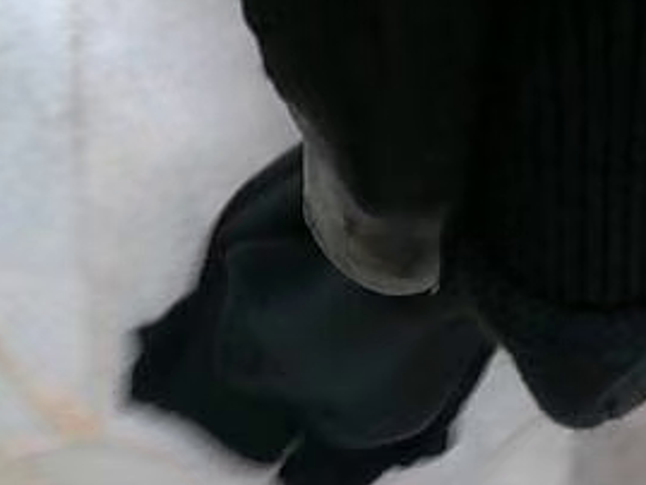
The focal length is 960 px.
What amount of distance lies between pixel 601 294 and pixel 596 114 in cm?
1.2

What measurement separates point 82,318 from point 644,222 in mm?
577

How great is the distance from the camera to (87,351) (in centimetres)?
61.4

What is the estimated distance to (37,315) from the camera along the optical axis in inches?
24.15

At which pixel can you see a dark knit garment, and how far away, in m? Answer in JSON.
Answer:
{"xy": [632, 118], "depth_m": 0.062}

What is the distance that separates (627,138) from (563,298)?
11mm

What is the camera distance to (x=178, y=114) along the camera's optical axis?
2.013ft

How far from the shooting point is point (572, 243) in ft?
0.210

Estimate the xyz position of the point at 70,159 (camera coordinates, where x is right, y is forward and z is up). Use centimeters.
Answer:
(-15.0, 61.3, 4.8)

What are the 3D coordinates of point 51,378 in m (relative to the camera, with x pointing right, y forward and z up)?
(-0.166, 0.614, -0.085)

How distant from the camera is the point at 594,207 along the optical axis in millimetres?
63

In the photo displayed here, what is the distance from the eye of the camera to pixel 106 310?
0.613 m

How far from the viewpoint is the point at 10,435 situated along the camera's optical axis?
2.016ft

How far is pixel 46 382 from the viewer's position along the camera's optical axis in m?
0.614

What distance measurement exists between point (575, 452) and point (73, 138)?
37.4 cm
